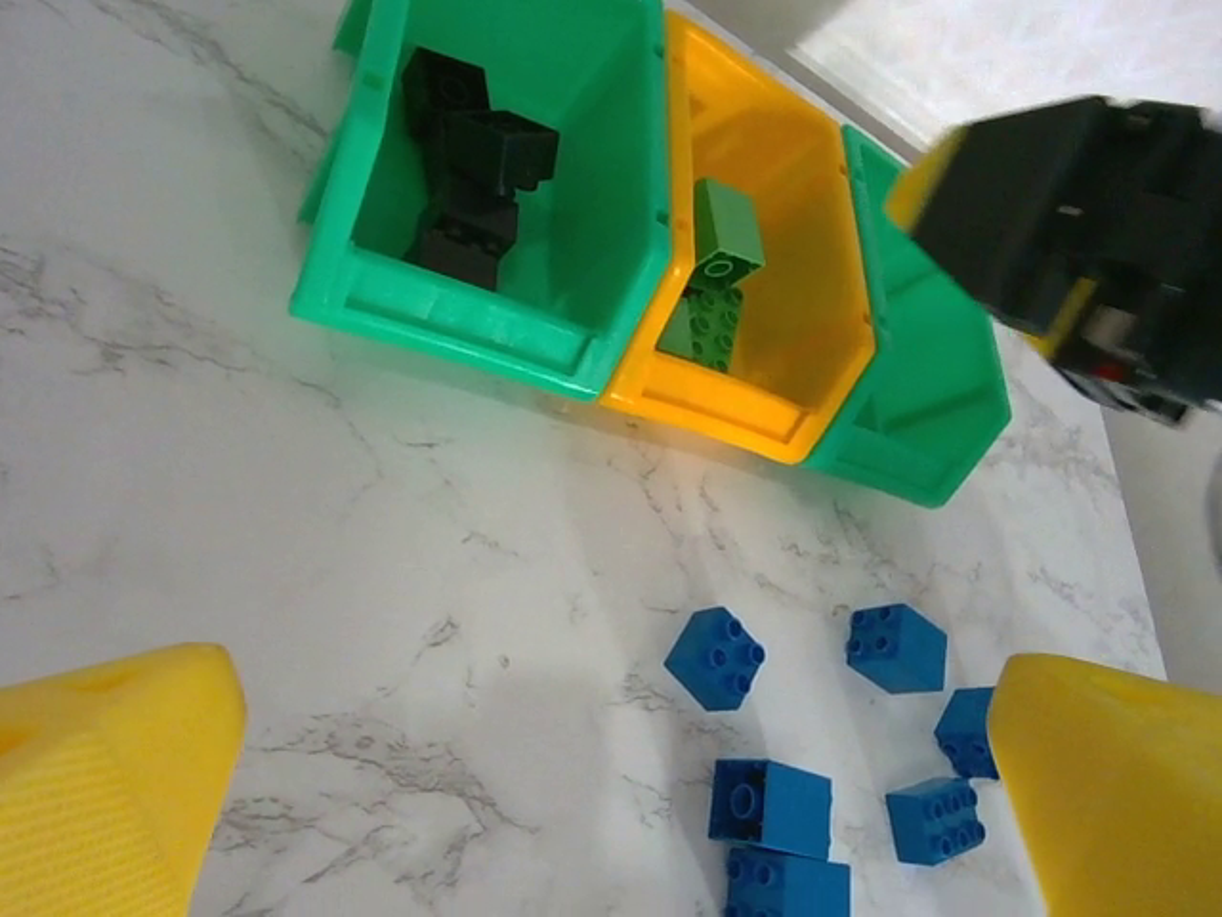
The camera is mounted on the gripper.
is a 2 cm opening between the fingers wide enough for the blue lego @ (715,660)? no
If the robot picked up the green brick @ (728,228), which way would it have to carry it in the image to reach the blue brick @ (898,648), down or up? down
if the fingers only open to 3 cm, is the blue brick @ (898,648) too wide for them? yes
Say whether the green brick @ (728,228) appears up or down from the blue lego @ (715,660) in the image. up
Which way sideways should the blue brick @ (898,648) move so that it sits halfway across the photo horizontally? left
